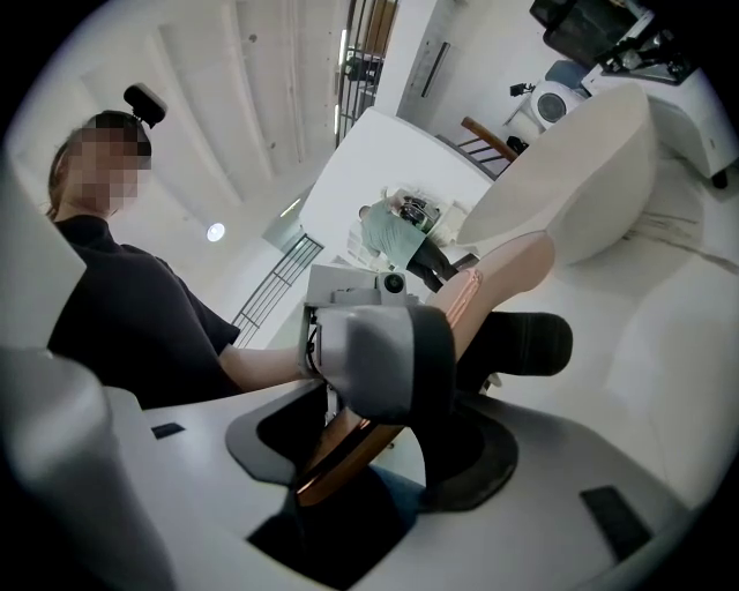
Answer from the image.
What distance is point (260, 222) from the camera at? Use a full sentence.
As far as I can tell, point (260, 222) is 16 ft from the camera.
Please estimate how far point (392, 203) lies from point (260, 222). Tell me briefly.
The distance of point (392, 203) from point (260, 222) is about 17 ft.
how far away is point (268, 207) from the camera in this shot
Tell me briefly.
In camera coordinates, point (268, 207) has a depth of 17 ft.
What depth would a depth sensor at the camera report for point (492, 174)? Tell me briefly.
From the lens, point (492, 174) is about 4 ft away.
